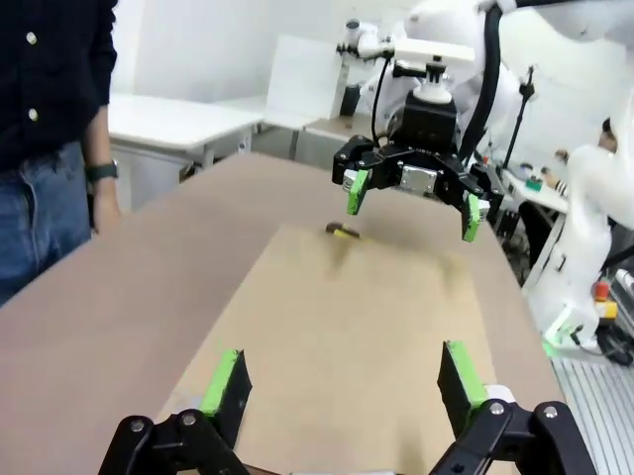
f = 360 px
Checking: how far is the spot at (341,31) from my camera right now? Looking through the camera, the spot at (341,31) is about 106.2 in away.
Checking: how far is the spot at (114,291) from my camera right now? Looking through the camera, the spot at (114,291) is about 12.9 in away.
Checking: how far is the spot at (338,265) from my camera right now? Looking through the camera, the spot at (338,265) is about 11.6 in away.
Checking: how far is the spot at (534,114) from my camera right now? Looking through the camera, the spot at (534,114) is about 106.1 in away.
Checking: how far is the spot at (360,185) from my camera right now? Looking through the camera, the spot at (360,185) is about 11.2 in away.
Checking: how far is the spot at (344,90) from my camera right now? Looking through the camera, the spot at (344,90) is about 82.7 in away.
